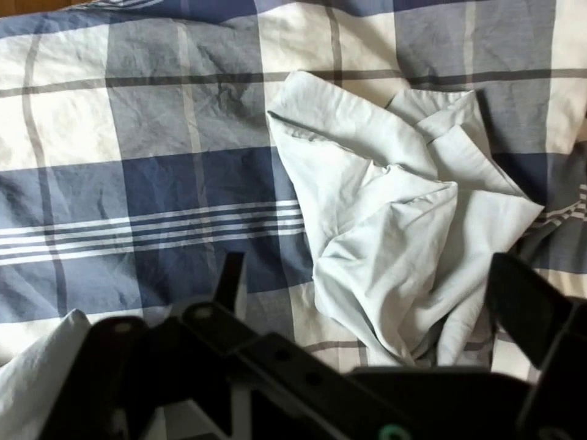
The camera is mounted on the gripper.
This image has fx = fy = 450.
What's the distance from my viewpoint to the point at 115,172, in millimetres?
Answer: Roughly 460 millimeters
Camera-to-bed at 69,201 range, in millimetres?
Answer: Roughly 454 millimeters
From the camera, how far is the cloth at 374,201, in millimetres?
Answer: Roughly 458 millimeters
